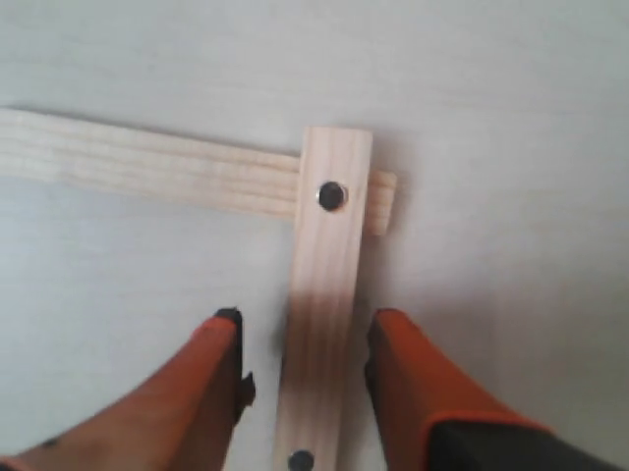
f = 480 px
1. Q: Based on the wrist camera image, which vertical direction must the end effector shift to point directly at the holed wooden stick seen at (329, 286)?
up
2. Teleop question: on the wrist feed, do I drive up or down to aim at the plain stick seen at (148, 168)?
up
3. Need depth of the plain stick seen at (148, 168) from the camera. Report lengths in inches.
approximately 5 in
4. is the gripper right of the plain stick seen at (148, 168)
Reply YES or NO.
YES
